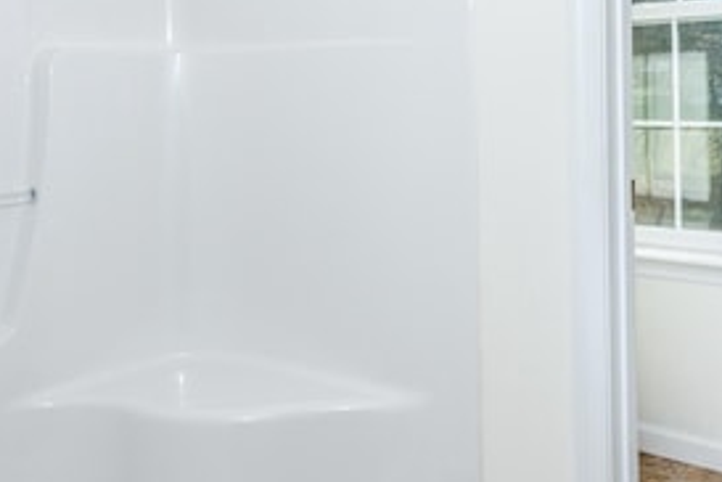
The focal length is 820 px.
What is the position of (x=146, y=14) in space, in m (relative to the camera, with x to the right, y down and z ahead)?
(-0.50, -0.54, 2.00)

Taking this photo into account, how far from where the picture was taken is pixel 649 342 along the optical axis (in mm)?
2534

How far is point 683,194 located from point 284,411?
1.51 meters

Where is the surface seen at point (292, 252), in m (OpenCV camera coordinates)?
(-0.14, 0.02, 1.88)

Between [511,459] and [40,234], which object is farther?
[40,234]

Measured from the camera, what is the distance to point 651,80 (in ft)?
8.35

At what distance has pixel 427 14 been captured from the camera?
1557mm

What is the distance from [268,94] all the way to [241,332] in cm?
56

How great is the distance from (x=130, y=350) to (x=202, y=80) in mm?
645

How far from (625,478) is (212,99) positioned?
1.24 m

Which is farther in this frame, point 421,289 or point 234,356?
point 234,356

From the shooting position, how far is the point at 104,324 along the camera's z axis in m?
1.94

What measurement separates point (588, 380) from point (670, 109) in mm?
1440

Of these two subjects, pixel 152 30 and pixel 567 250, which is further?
pixel 152 30

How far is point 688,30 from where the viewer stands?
2432 millimetres

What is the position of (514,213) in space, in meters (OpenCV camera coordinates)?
(0.28, -0.05, 1.47)

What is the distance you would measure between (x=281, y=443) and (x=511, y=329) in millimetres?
542

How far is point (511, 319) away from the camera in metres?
1.50

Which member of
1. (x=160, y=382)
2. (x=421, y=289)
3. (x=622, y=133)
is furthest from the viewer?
(x=160, y=382)

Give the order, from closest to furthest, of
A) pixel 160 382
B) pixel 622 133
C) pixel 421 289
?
pixel 622 133
pixel 421 289
pixel 160 382

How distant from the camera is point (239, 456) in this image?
1.74 metres

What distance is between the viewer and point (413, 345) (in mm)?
1663

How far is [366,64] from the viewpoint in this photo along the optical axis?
1689mm
